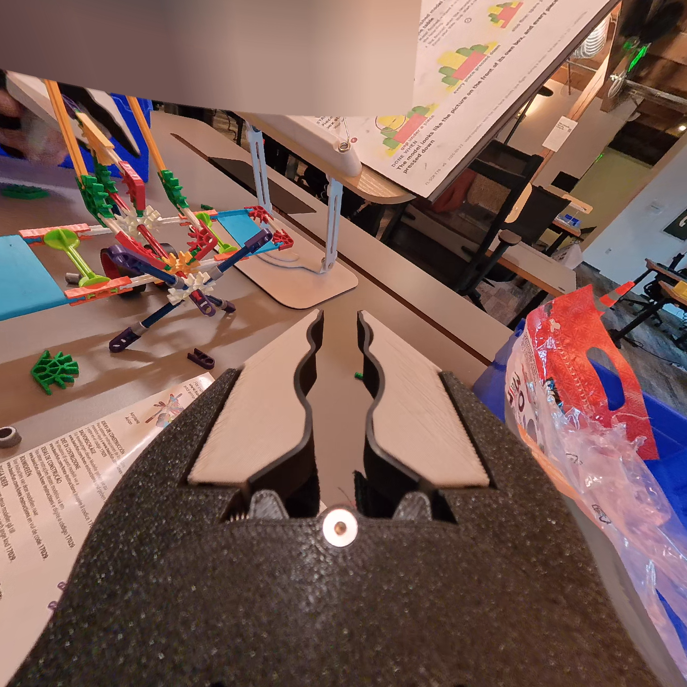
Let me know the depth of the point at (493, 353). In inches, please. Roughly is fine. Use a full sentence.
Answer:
From where the picture was taken, the point at (493, 353) is about 18 inches away.
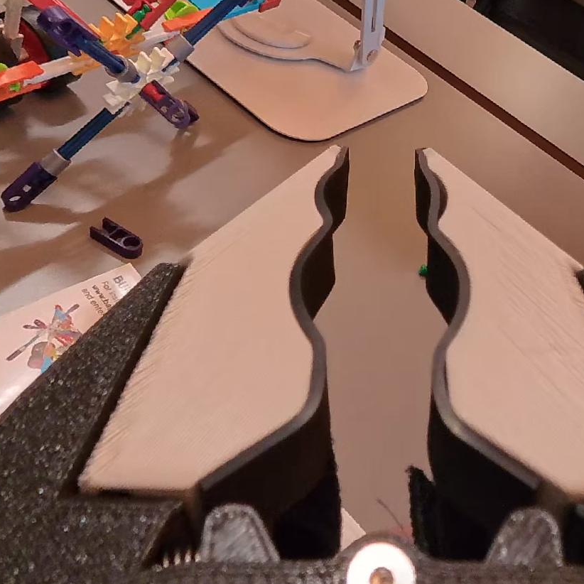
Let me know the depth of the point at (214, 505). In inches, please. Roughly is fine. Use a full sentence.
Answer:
From where the picture was taken, the point at (214, 505) is about 3 inches away.
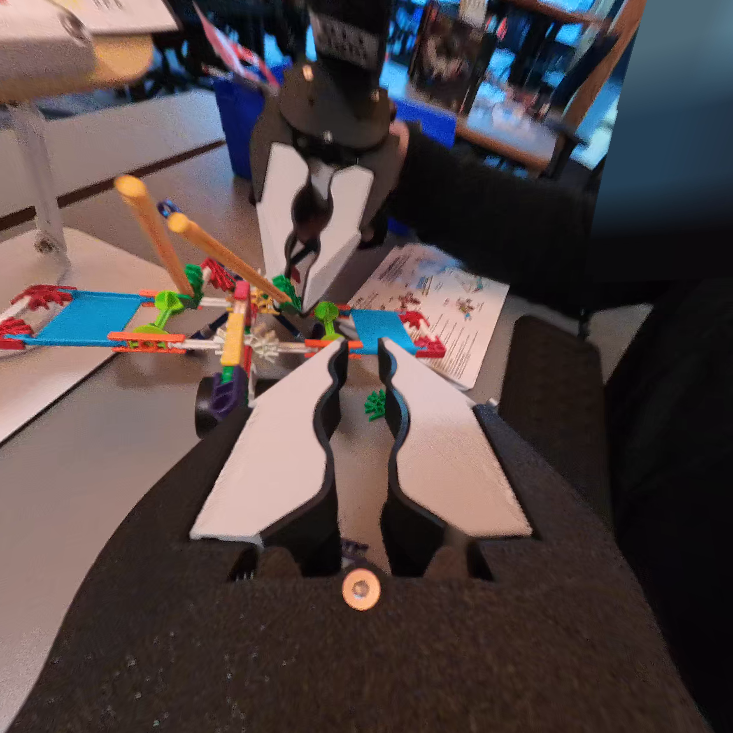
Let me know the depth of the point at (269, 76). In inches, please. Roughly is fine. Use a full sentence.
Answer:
From where the picture was taken, the point at (269, 76) is about 19 inches away.
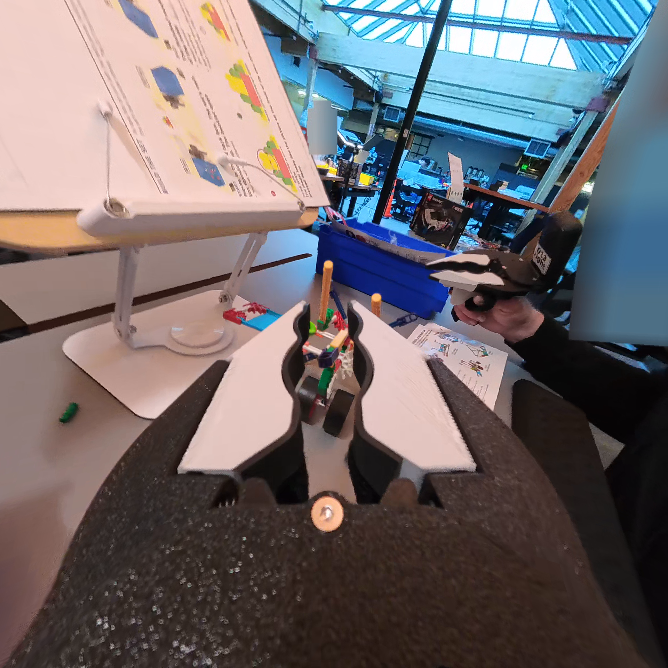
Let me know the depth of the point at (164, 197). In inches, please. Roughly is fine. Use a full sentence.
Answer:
From where the picture was taken, the point at (164, 197) is about 9 inches away.
